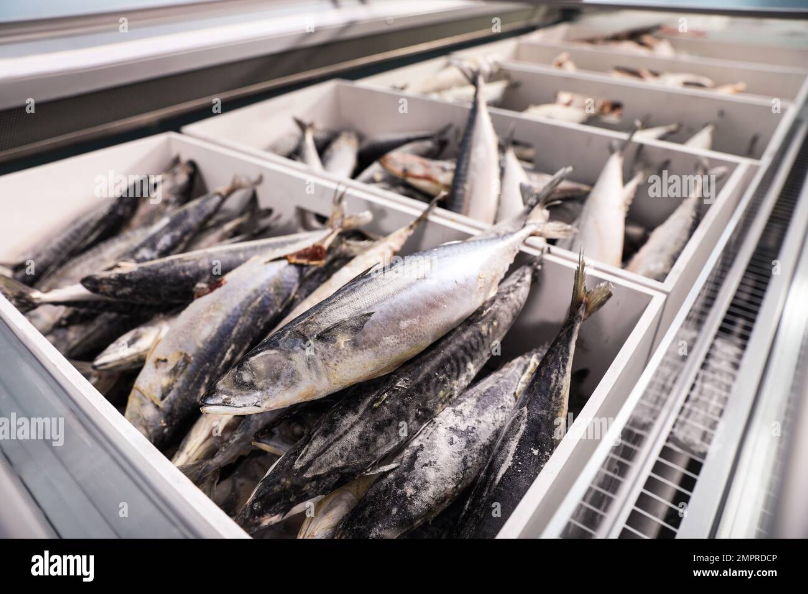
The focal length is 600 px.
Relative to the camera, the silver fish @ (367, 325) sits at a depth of 454 mm.
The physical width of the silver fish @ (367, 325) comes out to 72 mm.
